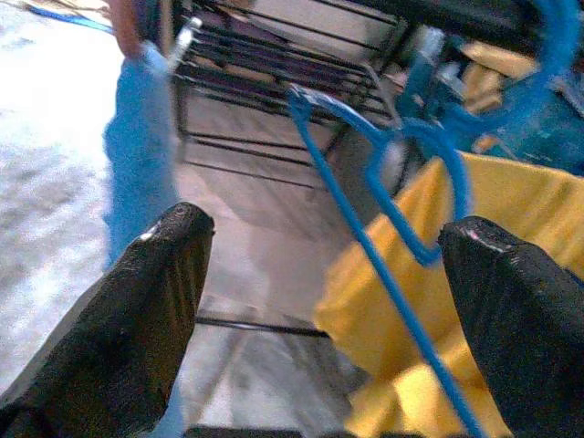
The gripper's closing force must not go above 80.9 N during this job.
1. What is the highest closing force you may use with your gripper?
80.9 N
2. Depth to point (544,404), please. Use centimeters.
6.5 centimetres
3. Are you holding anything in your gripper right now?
No, my gripper fingers are wide apart and don't appear to be gripping anything.
4. Estimate the camera's range to point (552,281). Use centimeters.
6.7 centimetres
5. Is the yellow garment located at (531,206) in excess of 16 centimetres from the lens?
yes
6. I'm trying to figure out if point (121,408) or point (223,355) is closer to the camera. Which?
point (121,408)
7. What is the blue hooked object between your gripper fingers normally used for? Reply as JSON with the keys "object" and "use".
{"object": "clothes hanger", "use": "hanging up clothes"}
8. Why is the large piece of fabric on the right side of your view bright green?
The large fabric on the right is yellow, not green.
